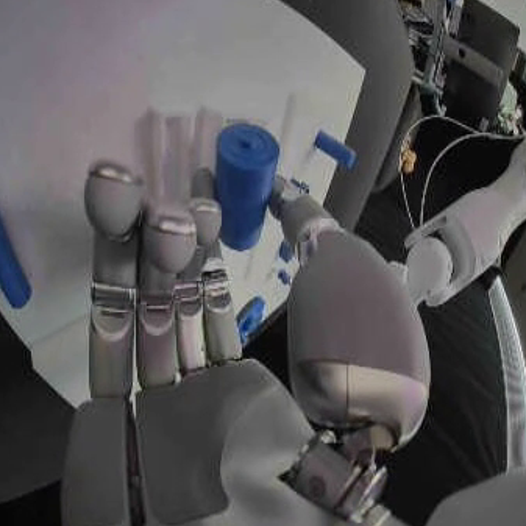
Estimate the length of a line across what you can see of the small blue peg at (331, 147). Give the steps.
Physical size ~ 4.3 cm
Edge pixels: (316, 137), (354, 163)
Apparent size = sqrt((354 - 316)**2 + (163 - 137)**2) = 46 px
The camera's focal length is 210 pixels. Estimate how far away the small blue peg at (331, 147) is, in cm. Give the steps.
Depth = focal length * physical size / apparent size = 210 * 4.3 / 46 = 19.6 cm
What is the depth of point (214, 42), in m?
0.10
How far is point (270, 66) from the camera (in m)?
0.13
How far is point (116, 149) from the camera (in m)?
0.09
